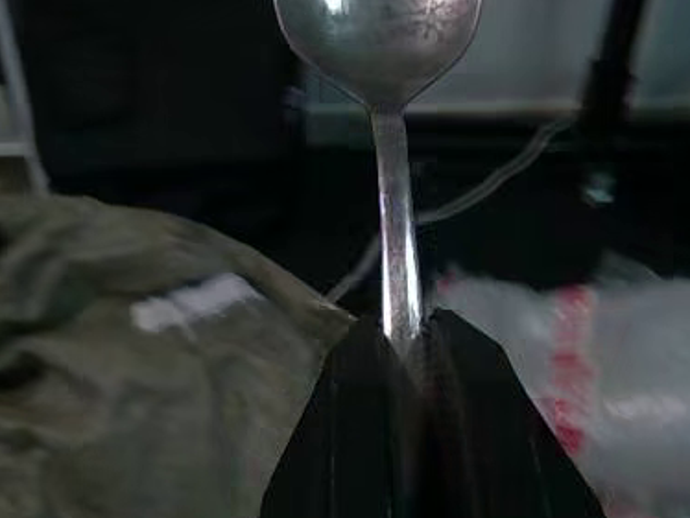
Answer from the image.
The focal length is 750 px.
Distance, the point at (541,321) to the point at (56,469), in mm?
616 millimetres
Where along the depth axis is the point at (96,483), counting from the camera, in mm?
555 millimetres
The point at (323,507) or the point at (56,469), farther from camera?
the point at (56,469)
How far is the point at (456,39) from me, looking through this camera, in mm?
131 millimetres
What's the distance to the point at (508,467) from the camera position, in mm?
74 millimetres
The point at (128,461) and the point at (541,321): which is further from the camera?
the point at (541,321)
